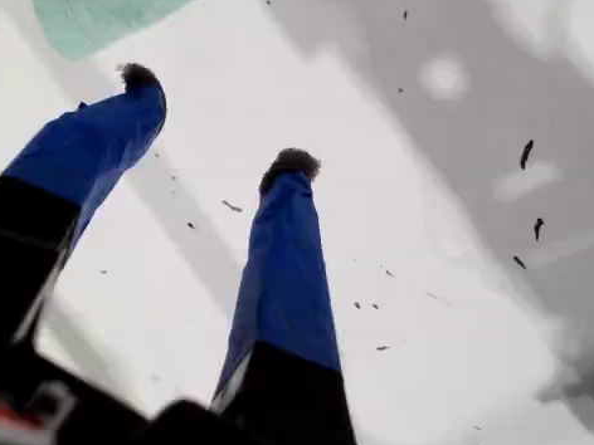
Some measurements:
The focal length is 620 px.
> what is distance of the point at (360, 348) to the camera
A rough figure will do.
30 cm
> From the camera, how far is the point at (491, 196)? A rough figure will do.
23 cm
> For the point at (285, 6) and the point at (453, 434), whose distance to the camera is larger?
The point at (453, 434)
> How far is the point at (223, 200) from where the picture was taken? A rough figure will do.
28 cm
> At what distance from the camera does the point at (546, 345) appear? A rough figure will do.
25 cm
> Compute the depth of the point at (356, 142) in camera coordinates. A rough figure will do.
24 cm
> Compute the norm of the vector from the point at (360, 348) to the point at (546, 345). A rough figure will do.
8 cm
